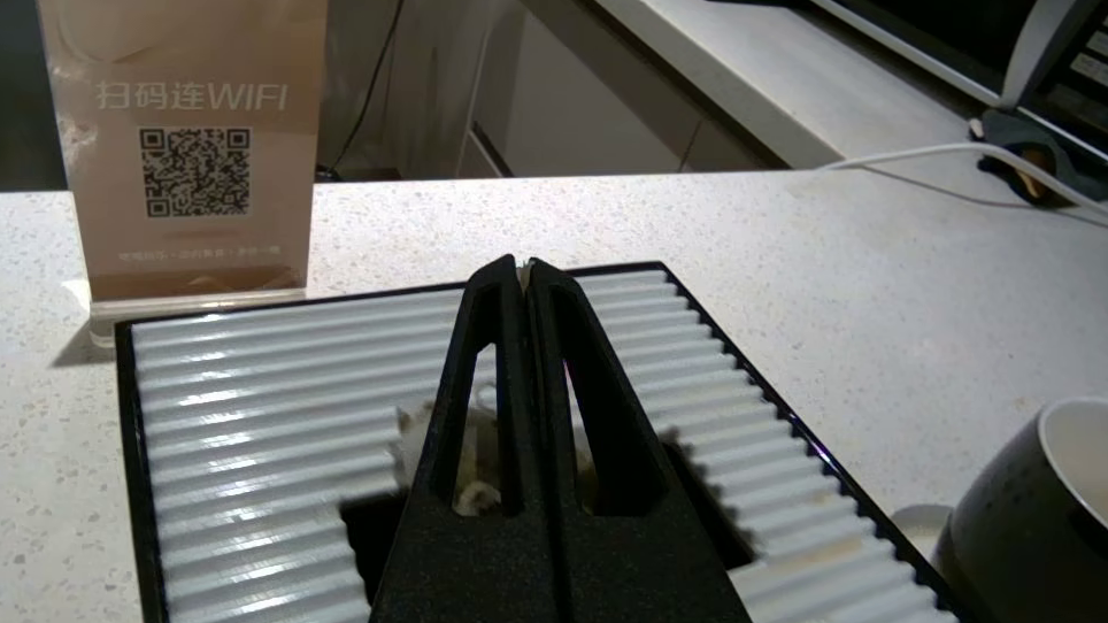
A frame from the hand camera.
the depth at the QR code @ x=193, y=156?
31.3 centimetres.

Would you say the QR code @ x=193, y=156 is wider than 2 centimetres? Reply YES or NO.
YES.

Camera distance of the cup @ x=1061, y=559?
24.7 centimetres.

